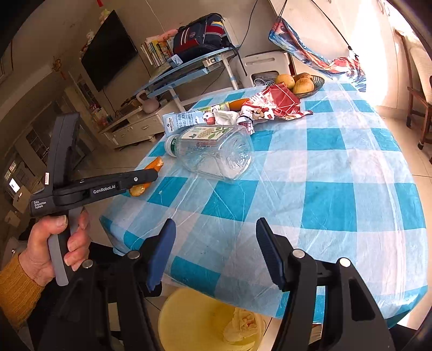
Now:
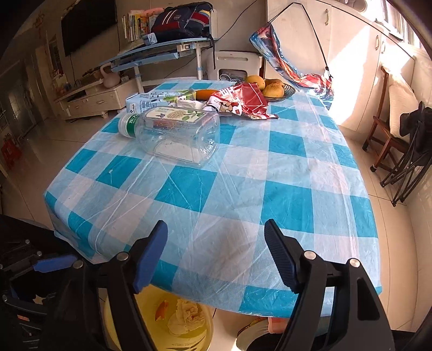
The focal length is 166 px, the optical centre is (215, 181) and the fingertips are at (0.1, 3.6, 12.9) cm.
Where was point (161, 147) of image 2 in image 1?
[202, 165]
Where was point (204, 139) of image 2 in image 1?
[235, 154]
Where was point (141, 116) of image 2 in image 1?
[178, 139]
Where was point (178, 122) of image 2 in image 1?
[204, 141]
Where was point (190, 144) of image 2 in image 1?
[221, 160]
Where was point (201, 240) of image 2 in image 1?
[243, 248]
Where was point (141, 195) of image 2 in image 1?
[189, 211]
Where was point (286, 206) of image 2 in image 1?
[327, 205]
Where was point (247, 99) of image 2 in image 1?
[278, 101]
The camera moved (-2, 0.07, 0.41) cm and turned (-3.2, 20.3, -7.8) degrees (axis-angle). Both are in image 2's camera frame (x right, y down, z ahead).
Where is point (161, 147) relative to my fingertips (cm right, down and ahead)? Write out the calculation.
Match in image 1: (202, 165)
Lens distortion: too large to triangulate
Depth by eye ≈ 19.0 cm
Right of the camera ≈ -6.6 cm
Down from the camera ≈ -4.0 cm
From the fingertips = (right, down, depth) − fingertips = (-6.6, -4.0, 19.0) − (0.1, 3.6, 12.9) = (-6.7, -7.6, 6.1) cm
Would the fingertips close on that exact spot? no
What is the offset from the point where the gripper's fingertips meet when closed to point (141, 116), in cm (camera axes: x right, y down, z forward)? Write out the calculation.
Match in image 1: (178, 139)
Lens distortion: too large to triangulate
Depth by eye ≈ 18.8 cm
Right of the camera ≈ -9.7 cm
Down from the camera ≈ -8.4 cm
From the fingertips = (right, down, depth) − fingertips = (-9.7, -8.4, 18.8) − (0.1, 3.6, 12.9) = (-9.8, -12.0, 5.9) cm
Would the fingertips close on that exact spot? no
